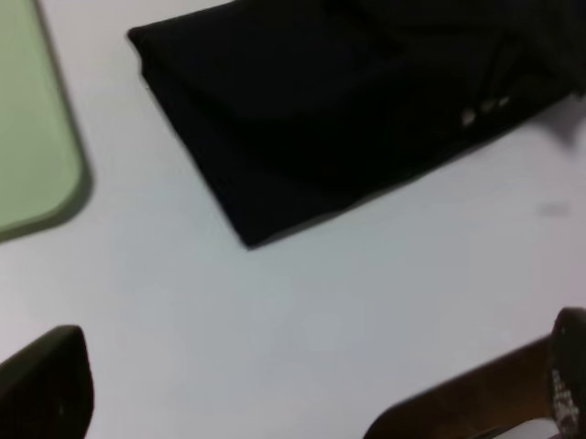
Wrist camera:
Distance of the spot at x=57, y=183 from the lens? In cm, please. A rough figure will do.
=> ~35 cm
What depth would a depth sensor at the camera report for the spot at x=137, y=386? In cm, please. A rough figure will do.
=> ~32 cm
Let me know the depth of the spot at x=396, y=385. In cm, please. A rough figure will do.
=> ~35 cm
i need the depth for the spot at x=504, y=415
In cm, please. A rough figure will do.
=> ~36 cm
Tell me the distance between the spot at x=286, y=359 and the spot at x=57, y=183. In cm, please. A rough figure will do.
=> ~18 cm
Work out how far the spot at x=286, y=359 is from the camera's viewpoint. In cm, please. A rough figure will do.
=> ~35 cm
